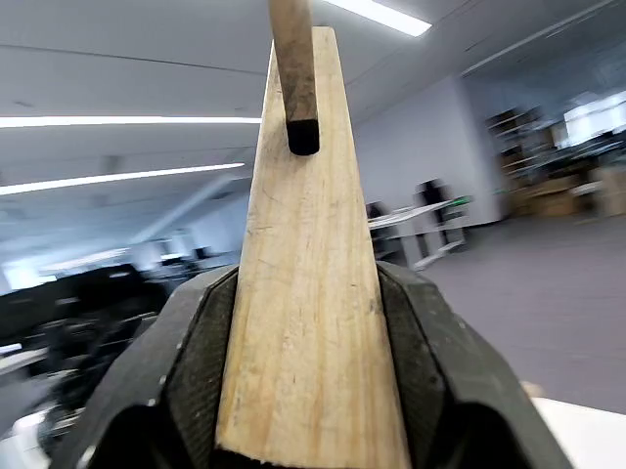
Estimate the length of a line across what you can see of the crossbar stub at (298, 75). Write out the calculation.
Real span ≈ 1.2 cm
Edge pixels: (279, 78), (314, 74)
Span in pixels = √((314 − 279)² + (78 − 74)²) = 35 px
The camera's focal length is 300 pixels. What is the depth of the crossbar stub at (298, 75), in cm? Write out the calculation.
Depth = focal length × real span ÷ span in pixels = 300 × 1.2 ÷ 35 = 10.3 cm
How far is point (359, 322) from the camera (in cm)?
7.7
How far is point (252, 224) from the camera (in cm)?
9.6
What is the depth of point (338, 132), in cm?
11.6
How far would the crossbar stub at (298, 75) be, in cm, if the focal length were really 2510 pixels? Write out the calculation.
Depth = focal length × real span ÷ span in pixels = 2510 × 1.2 ÷ 35 = 86.1 cm
